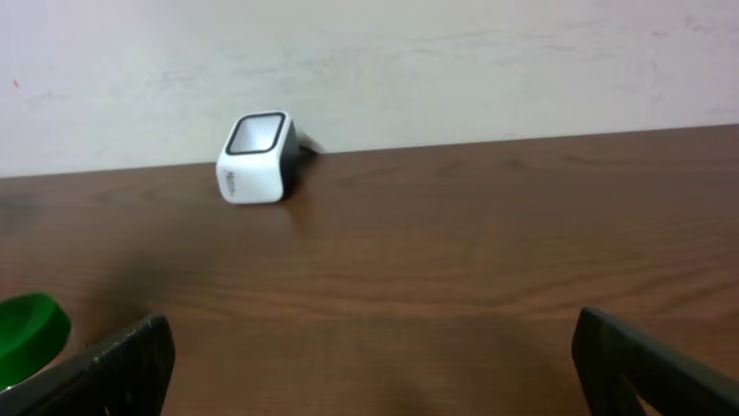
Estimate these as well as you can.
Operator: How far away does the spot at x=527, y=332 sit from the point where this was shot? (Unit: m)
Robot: 0.295
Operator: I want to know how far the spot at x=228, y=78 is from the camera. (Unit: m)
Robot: 0.601
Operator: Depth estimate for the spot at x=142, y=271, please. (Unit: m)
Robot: 0.433
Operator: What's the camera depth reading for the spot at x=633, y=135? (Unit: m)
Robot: 0.548
